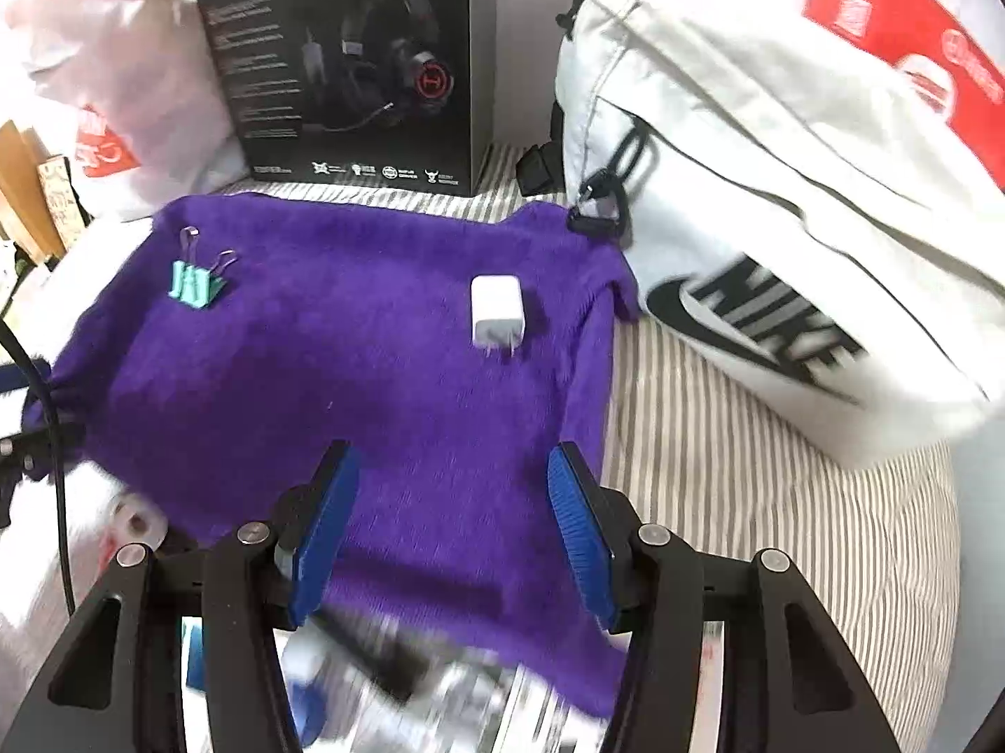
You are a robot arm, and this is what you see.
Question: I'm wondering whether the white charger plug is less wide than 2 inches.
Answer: Yes.

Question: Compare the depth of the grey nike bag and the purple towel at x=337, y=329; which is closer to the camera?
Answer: The grey nike bag.

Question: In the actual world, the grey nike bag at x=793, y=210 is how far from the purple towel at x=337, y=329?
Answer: 10.0 inches.

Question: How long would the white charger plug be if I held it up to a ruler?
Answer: 1.5 inches.

